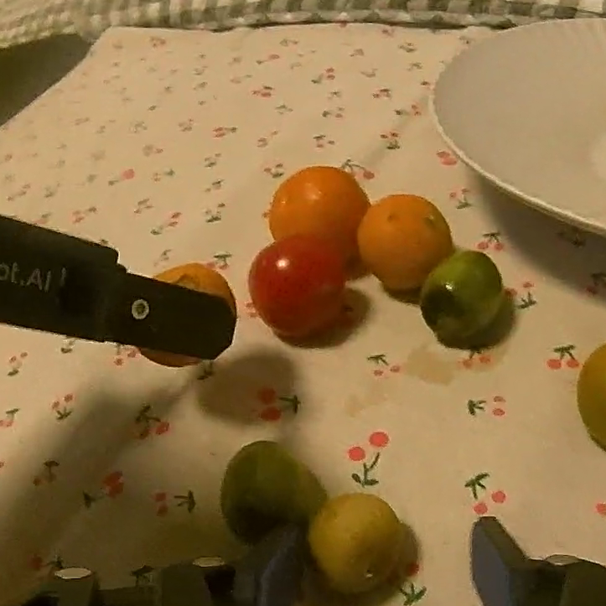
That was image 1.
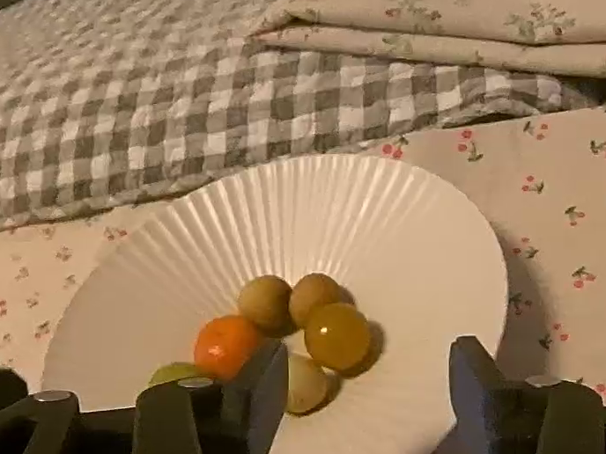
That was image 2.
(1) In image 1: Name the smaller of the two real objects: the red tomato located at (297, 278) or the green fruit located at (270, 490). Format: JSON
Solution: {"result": "green fruit"}
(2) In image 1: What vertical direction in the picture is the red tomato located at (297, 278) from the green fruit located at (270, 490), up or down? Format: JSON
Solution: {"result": "up"}
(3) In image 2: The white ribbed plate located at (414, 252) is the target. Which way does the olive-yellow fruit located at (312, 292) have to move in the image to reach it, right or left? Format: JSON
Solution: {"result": "right"}
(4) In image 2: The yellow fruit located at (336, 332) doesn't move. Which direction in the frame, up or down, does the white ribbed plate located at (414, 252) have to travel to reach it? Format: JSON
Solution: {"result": "down"}
